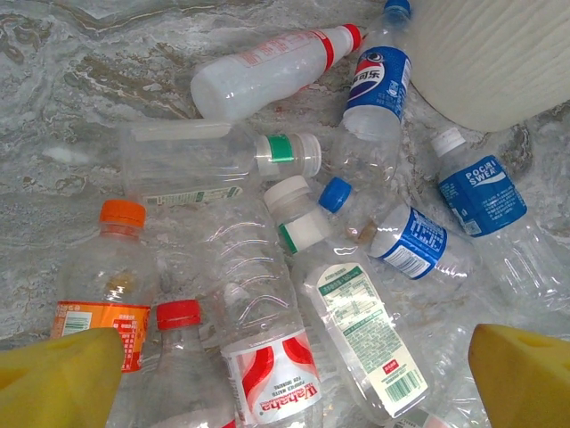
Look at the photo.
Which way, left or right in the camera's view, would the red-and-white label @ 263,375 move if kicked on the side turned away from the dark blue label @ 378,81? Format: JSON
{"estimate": "right"}
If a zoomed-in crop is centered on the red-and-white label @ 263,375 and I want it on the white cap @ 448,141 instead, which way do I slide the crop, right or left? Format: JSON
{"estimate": "right"}
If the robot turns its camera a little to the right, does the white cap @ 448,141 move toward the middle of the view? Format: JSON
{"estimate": "yes"}
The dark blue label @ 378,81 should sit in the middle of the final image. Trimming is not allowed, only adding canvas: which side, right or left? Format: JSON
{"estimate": "right"}
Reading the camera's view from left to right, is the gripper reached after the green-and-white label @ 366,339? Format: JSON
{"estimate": "no"}
